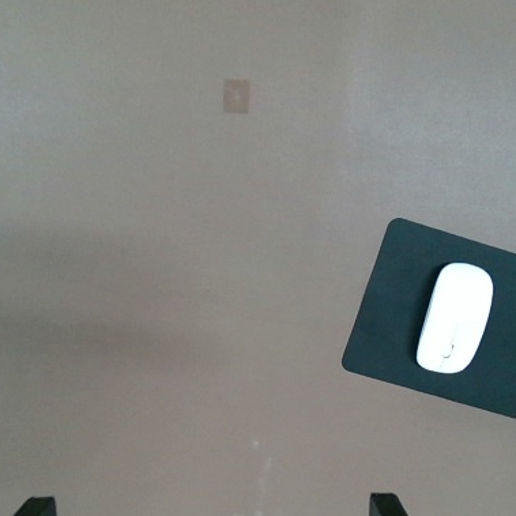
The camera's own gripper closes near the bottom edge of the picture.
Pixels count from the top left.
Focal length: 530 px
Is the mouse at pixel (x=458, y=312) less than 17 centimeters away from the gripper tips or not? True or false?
false
